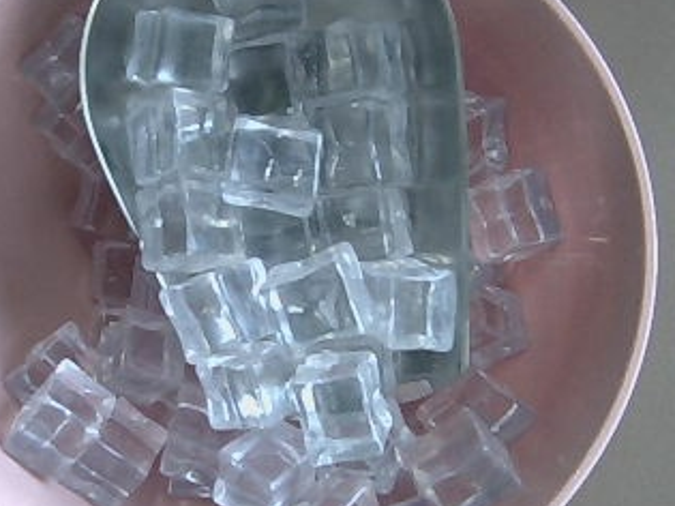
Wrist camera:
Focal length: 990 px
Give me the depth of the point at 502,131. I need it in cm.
31.1 cm, roughly.
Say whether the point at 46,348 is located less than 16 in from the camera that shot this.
yes
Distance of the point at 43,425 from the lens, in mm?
About 273 mm from the camera.
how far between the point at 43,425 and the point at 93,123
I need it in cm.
~8.7 cm
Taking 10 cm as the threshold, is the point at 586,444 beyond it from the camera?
yes
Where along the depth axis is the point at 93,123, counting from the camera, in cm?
Somewhere near 26.0 cm.
